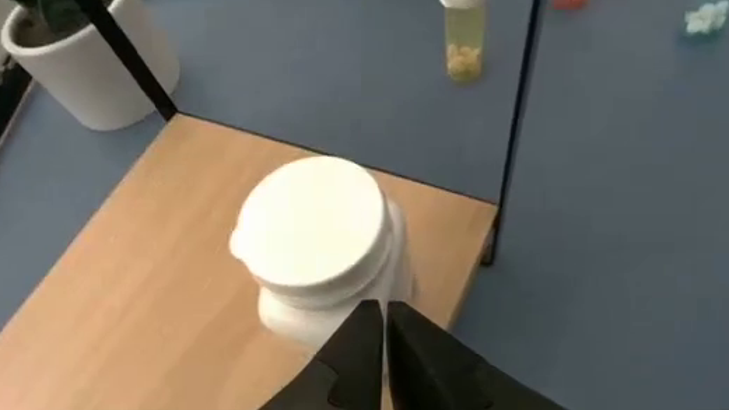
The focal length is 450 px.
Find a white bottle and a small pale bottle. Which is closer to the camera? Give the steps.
White bottle: at (318, 241), depth ≈ 11.1 cm
Small pale bottle: at (461, 25), depth ≈ 26.5 cm
Compare the depths: 11.1 < 26.5
Answer: white bottle
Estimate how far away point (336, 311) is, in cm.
12.2
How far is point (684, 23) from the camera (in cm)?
28.1
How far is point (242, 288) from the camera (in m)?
0.206
